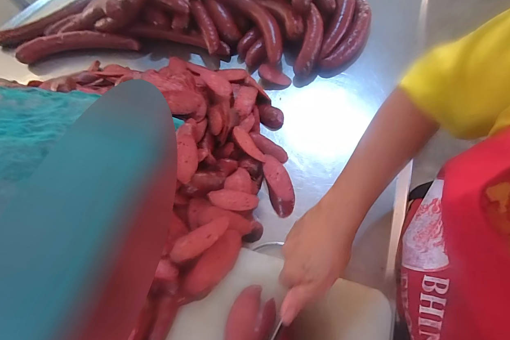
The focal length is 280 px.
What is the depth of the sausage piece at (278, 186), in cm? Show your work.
Edge pixels: (268, 155), (284, 218)
Actual span ≈ 10.4 cm
Span in pixels = √((284 - 268)² + (218 - 155)²) = 65 px
Depth = focal length × actual span / span in pixels = 280 × 10.4 / 65 = 44.8 cm
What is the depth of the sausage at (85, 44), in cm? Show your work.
Edge pixels: (15, 56), (137, 40)
Actual span ≈ 30.0 cm
Span in pixels = √((137 - 15)² + (56 - 40)²) = 123 px
Depth = focal length × actual span / span in pixels = 280 × 30.0 / 123 = 68.3 cm
